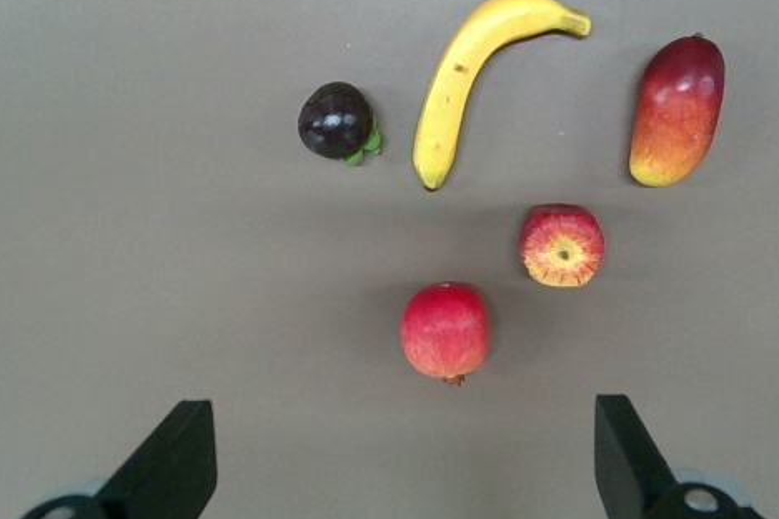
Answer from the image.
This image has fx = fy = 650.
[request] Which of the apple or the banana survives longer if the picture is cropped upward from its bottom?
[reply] The banana.
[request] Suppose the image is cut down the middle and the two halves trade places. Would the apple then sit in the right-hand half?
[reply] No.
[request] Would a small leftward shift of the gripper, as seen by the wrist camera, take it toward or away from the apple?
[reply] Away from.
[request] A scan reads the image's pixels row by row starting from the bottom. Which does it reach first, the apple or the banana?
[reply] The apple.
